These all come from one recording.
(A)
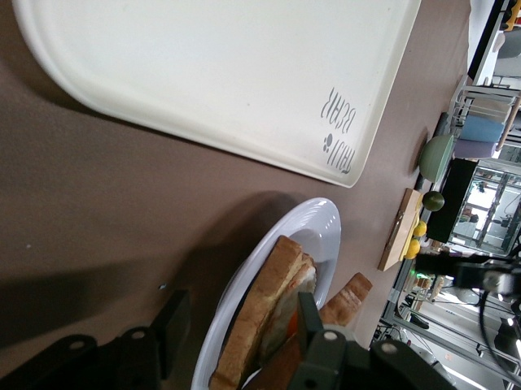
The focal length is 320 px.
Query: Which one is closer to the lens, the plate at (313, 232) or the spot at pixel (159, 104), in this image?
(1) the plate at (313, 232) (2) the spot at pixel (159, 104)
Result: 2
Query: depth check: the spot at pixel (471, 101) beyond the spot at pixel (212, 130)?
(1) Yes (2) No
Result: 1
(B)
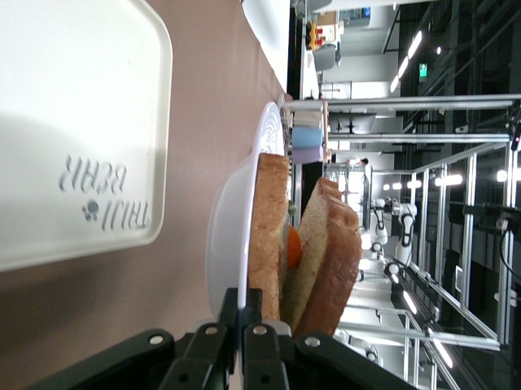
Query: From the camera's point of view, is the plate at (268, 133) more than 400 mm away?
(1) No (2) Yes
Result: 1
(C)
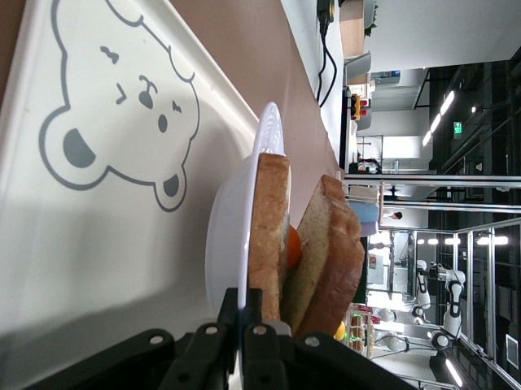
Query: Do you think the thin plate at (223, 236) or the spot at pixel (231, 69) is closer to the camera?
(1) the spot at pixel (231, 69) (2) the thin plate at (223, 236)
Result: 2
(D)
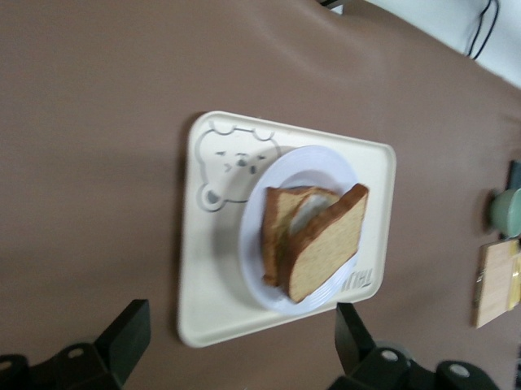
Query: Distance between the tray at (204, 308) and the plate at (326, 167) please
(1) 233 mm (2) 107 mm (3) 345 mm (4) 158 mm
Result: 1
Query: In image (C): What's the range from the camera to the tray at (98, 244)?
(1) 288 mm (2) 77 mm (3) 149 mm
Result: 3
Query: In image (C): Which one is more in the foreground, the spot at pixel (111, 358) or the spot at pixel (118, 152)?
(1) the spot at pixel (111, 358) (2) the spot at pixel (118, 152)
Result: 1
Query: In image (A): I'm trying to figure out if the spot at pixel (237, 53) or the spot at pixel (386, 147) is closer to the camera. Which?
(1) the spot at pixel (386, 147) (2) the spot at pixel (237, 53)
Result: 2
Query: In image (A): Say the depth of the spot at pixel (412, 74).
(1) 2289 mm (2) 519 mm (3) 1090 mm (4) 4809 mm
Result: 2
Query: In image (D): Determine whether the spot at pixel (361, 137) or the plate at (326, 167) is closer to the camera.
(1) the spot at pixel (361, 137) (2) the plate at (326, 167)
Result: 2
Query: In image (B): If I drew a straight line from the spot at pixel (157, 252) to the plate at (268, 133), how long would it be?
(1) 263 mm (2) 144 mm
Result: 1
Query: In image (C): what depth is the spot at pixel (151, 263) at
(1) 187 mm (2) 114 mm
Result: 1
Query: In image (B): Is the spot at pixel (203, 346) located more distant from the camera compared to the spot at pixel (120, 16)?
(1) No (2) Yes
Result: 1
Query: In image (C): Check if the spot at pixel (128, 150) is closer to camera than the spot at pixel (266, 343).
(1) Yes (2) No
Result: 2
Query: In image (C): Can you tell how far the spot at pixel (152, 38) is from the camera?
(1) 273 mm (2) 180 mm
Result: 2
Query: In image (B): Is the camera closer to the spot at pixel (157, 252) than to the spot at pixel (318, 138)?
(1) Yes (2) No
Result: 1
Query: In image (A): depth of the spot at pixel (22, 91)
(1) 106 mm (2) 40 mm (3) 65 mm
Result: 1
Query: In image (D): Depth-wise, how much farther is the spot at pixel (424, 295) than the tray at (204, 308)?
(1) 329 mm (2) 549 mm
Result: 1
